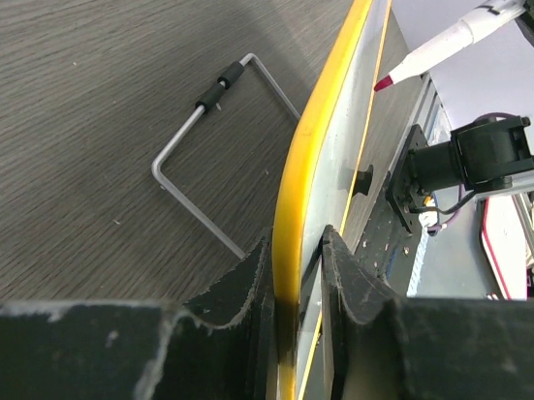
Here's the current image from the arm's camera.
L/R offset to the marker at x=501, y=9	67mm right.
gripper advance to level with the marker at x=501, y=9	42mm.
